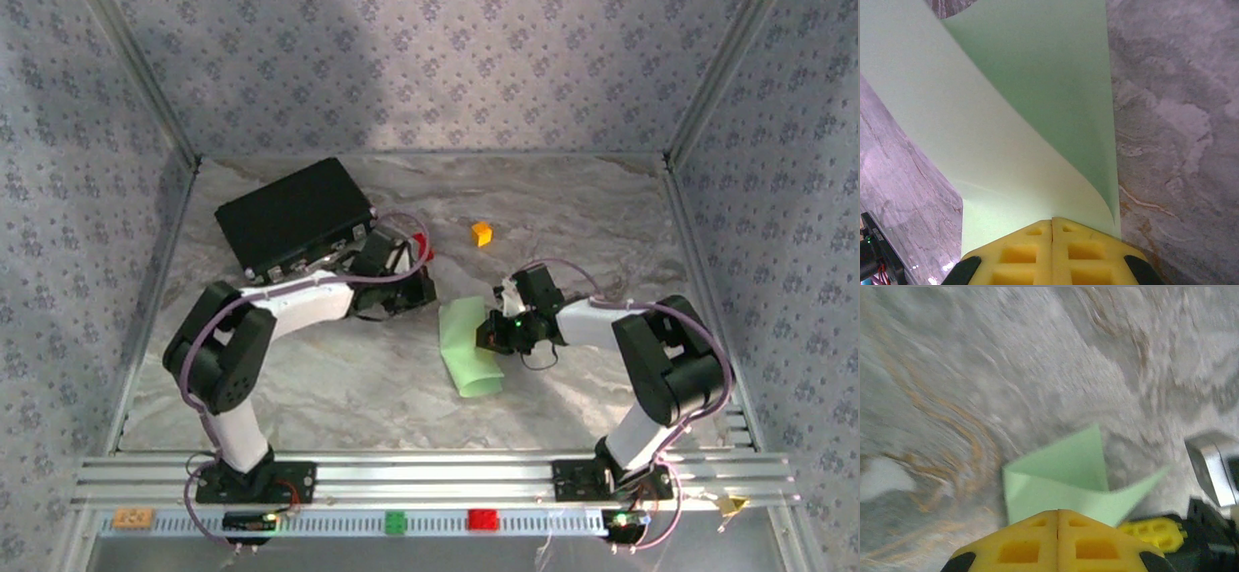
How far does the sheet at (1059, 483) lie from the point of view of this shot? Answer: Somewhere near 17.3 cm.
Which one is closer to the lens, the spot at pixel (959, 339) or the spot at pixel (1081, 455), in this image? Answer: The spot at pixel (959, 339), it seems.
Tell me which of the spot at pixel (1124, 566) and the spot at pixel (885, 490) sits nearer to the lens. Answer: The spot at pixel (1124, 566) is nearer the lens.
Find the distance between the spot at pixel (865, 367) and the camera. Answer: Roughly 10.4 cm from the viewpoint.
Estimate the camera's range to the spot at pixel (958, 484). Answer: 13.2 cm, roughly.
